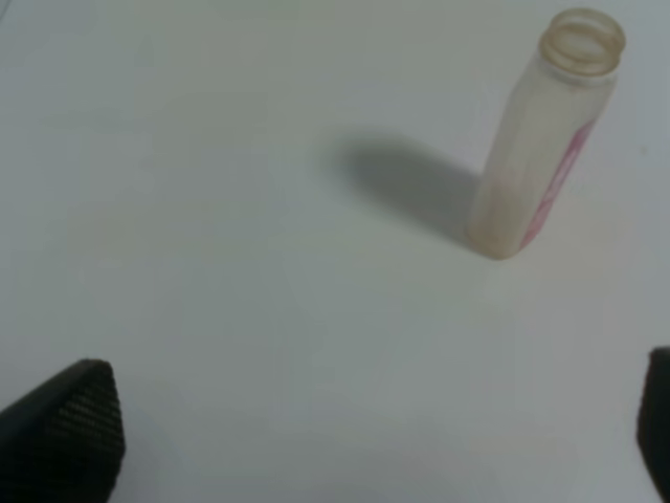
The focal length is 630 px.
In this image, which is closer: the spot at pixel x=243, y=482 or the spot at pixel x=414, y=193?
The spot at pixel x=243, y=482
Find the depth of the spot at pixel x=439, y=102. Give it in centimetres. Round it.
Approx. 50 centimeters
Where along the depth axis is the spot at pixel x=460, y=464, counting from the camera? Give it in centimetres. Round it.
Approx. 33 centimeters
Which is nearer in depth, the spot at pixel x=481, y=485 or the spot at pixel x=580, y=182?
The spot at pixel x=481, y=485
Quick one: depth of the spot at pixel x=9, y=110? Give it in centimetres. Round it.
Approx. 47 centimeters
